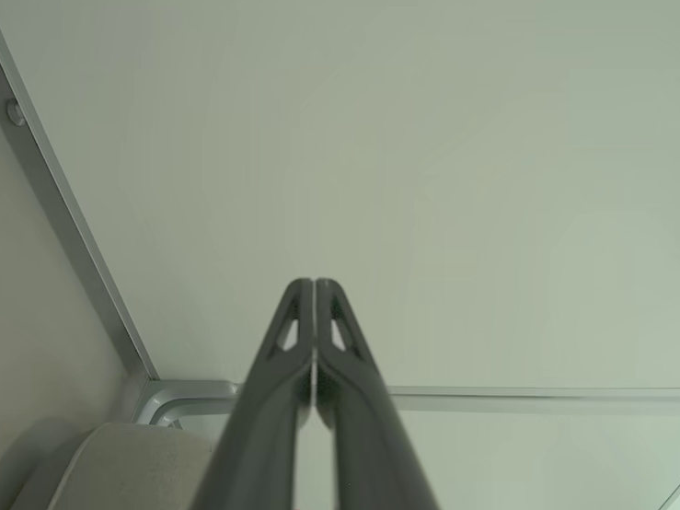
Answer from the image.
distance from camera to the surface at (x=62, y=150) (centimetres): 58.9
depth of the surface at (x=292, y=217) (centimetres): 64.4
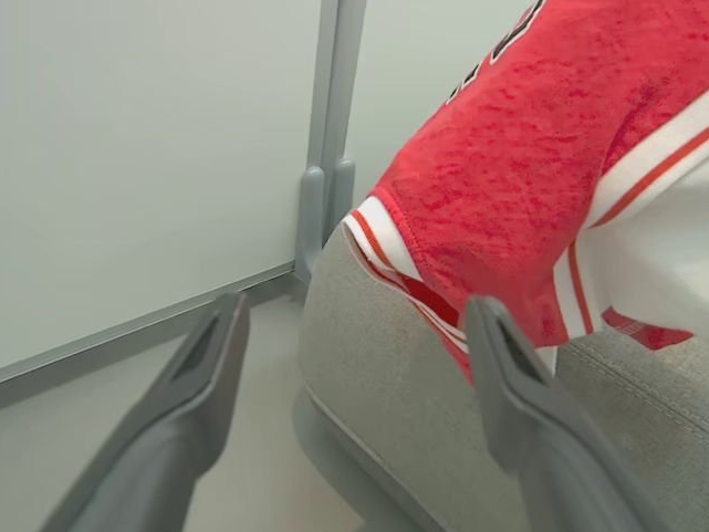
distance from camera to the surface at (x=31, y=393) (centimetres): 65.8
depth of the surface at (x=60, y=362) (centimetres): 70.8
